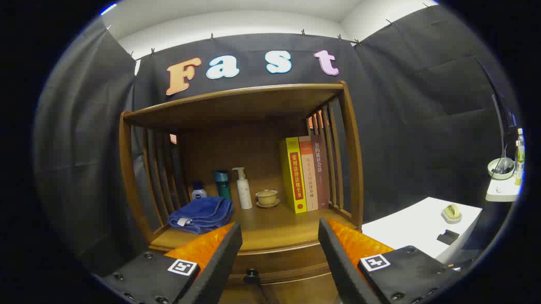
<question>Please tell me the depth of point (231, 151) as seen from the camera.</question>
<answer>Approximately 69.3 centimeters.</answer>
